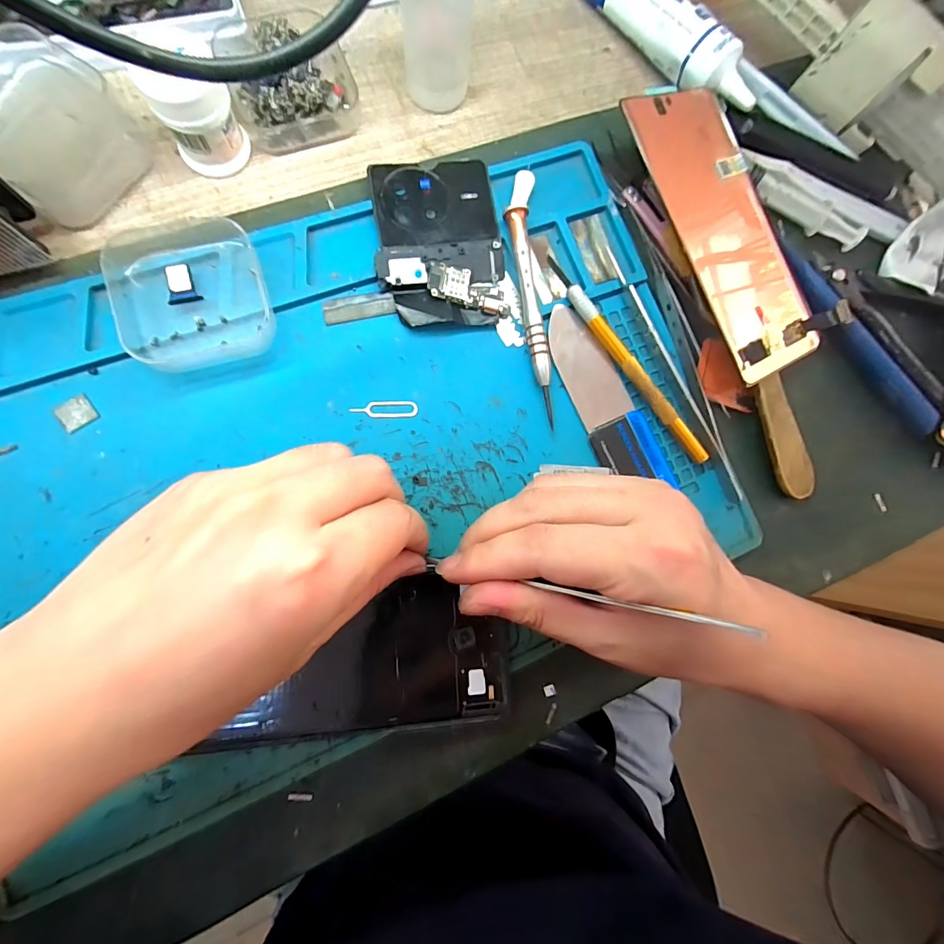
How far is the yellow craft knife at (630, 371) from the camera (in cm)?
22.3
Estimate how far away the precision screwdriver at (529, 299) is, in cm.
22.0
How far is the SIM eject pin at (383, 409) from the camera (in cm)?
21.0
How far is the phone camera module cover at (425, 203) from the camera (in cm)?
22.0
